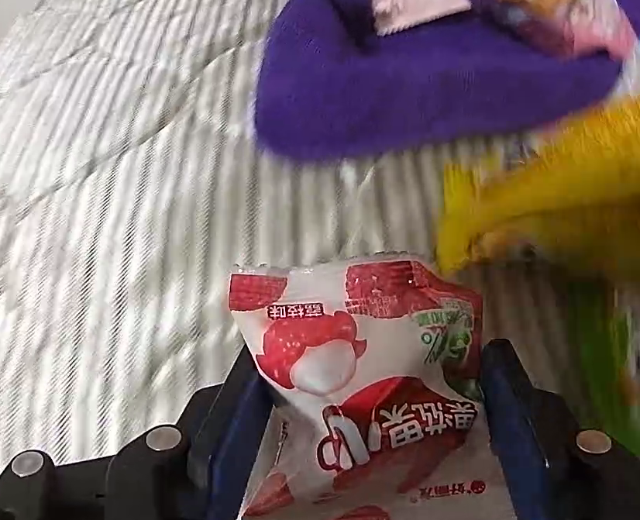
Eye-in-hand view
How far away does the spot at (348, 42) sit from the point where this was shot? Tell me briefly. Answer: Relative to the camera, the spot at (348, 42) sits at a depth of 17.0 cm.
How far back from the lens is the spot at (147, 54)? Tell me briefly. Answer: The distance from the camera to the spot at (147, 54) is 23.4 cm.
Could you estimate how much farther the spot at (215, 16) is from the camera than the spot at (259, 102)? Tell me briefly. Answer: The extra depth of the spot at (215, 16) over the spot at (259, 102) is 7.2 cm.
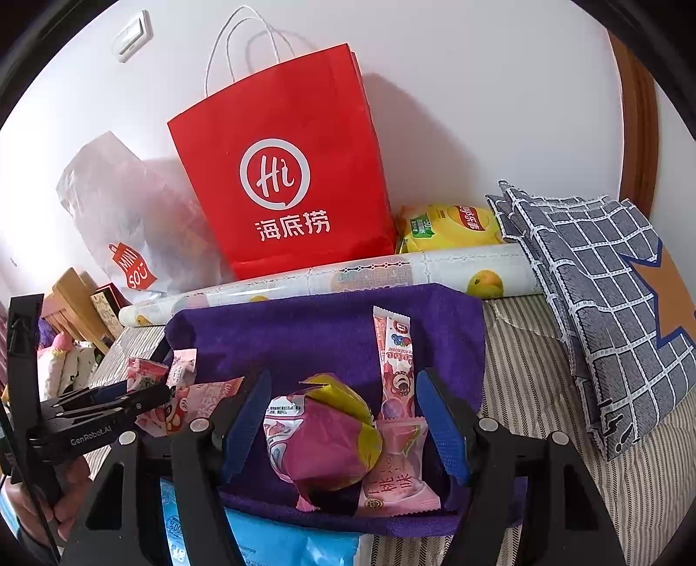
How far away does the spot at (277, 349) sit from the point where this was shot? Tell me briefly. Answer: Relative to the camera, the spot at (277, 349) sits at a depth of 27.5 cm.
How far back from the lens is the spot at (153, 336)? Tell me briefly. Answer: The distance from the camera to the spot at (153, 336) is 35.7 cm.
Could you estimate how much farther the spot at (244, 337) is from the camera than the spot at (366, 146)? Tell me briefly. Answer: The extra depth of the spot at (244, 337) over the spot at (366, 146) is 7.6 cm.
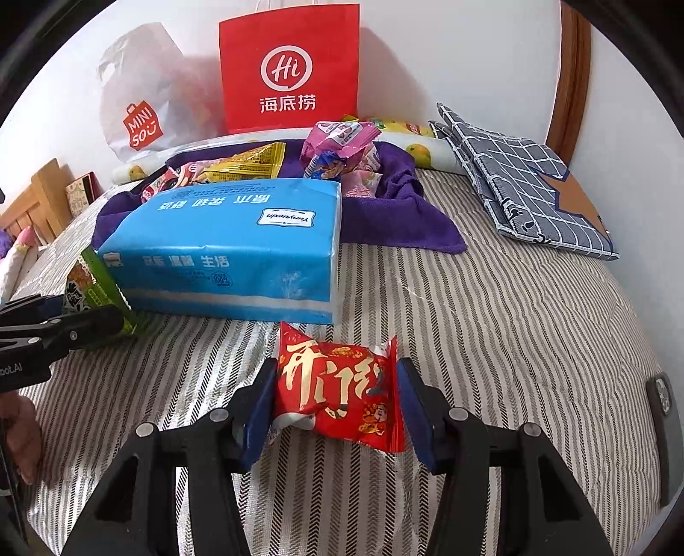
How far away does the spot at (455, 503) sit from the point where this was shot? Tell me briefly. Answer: Relative to the camera, the spot at (455, 503) sits at a depth of 4.1 cm.
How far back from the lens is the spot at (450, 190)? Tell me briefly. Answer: The distance from the camera to the spot at (450, 190) is 31.0 cm.
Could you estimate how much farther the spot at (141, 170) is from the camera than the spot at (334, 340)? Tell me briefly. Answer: The extra depth of the spot at (141, 170) over the spot at (334, 340) is 19.4 cm.
